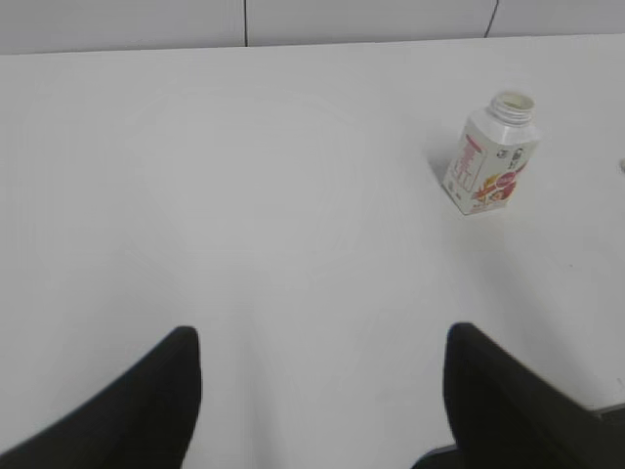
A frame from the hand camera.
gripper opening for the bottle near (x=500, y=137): 63 mm.
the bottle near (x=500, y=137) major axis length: 127 mm.
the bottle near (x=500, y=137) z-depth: 424 mm.
